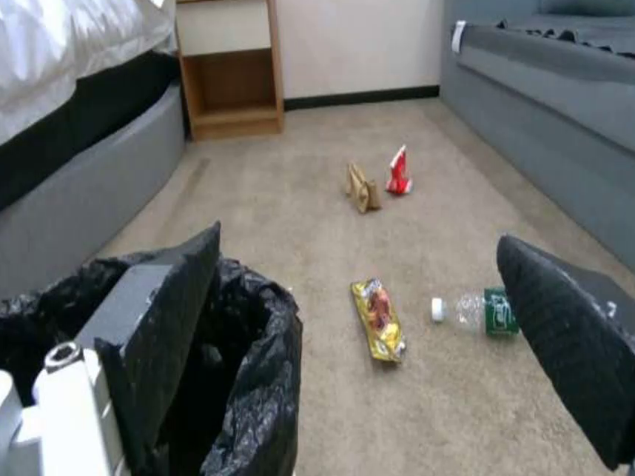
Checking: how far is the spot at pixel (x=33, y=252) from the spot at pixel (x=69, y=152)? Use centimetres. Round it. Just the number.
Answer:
21
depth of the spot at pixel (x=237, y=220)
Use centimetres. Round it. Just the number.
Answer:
104
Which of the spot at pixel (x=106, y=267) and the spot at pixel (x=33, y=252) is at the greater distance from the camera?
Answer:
spot at pixel (x=33, y=252)
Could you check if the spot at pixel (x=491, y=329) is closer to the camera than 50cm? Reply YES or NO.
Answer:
NO.
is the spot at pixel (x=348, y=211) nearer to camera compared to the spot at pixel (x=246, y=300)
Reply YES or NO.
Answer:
NO.
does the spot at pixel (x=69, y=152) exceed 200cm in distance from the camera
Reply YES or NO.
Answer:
NO.
